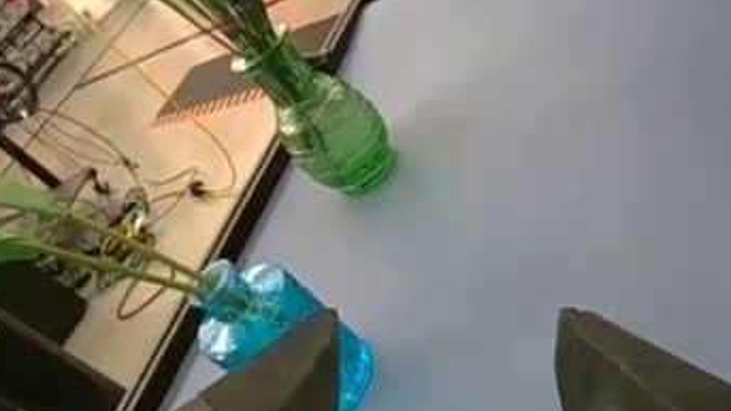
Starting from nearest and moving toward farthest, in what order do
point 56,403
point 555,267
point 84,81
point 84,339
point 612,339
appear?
point 612,339 → point 555,267 → point 56,403 → point 84,339 → point 84,81

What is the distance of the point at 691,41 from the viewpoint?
1.401 ft

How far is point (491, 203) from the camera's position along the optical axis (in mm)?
440

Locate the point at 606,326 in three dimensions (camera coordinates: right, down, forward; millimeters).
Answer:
(34, 17, 97)

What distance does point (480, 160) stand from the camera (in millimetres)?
474

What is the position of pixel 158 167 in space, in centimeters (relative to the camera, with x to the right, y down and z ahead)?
(-97.0, -17.9, 328.9)

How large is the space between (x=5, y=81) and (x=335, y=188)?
12.371 ft

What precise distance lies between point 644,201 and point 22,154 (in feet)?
11.742

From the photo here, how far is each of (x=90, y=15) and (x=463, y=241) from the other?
5118 mm

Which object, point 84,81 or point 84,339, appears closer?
point 84,339

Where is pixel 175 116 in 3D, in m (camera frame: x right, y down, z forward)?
(-0.972, -0.459, 3.595)

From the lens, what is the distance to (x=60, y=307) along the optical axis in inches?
104.47

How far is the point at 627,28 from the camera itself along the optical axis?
1.555 ft

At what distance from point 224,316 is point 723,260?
0.248 m

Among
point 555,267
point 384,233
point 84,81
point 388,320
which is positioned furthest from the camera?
point 84,81

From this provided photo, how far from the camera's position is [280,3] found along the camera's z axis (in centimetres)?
383.3

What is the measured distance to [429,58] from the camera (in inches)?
24.25

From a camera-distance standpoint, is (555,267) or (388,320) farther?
(388,320)

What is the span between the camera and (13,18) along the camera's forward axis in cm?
465.9

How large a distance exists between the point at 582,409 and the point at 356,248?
15.83 inches

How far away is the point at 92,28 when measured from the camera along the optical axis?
194.78 inches

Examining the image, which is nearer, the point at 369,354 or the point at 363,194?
the point at 369,354

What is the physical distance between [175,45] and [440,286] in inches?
164.92
